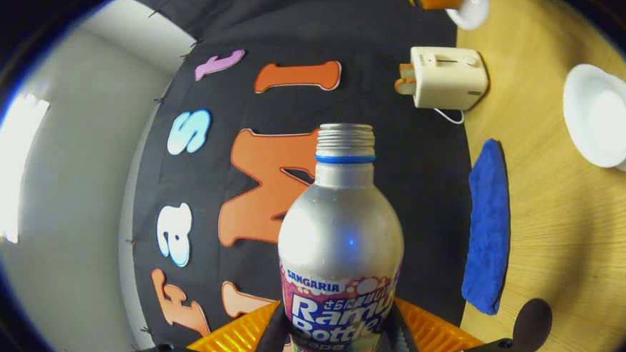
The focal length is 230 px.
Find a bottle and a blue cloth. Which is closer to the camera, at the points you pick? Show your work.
Bottle: pixel (339, 239), depth ~ 8.3 cm
Blue cloth: pixel (488, 246), depth ~ 34.9 cm
Compare the depths: 8.3 < 34.9
Closer to the camera: bottle
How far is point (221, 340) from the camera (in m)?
0.081
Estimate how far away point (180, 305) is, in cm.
51.6
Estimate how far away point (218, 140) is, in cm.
60.5
